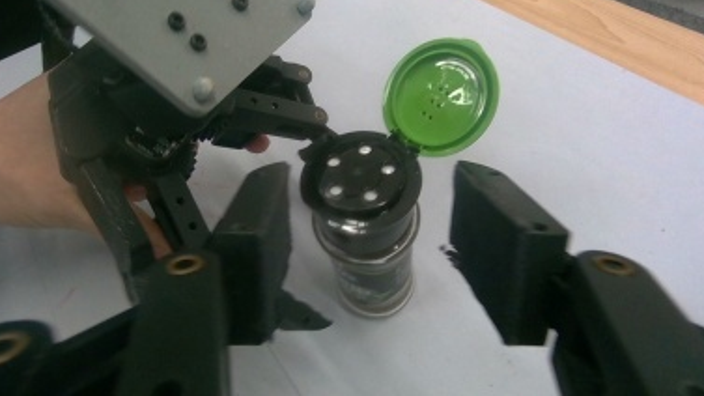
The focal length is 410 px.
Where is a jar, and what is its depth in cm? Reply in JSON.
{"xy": [368, 247], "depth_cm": 14.1}
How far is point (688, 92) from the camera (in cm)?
29.0
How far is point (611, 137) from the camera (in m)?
0.252
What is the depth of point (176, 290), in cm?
6.1
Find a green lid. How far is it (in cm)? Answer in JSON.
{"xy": [441, 94], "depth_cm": 14.2}
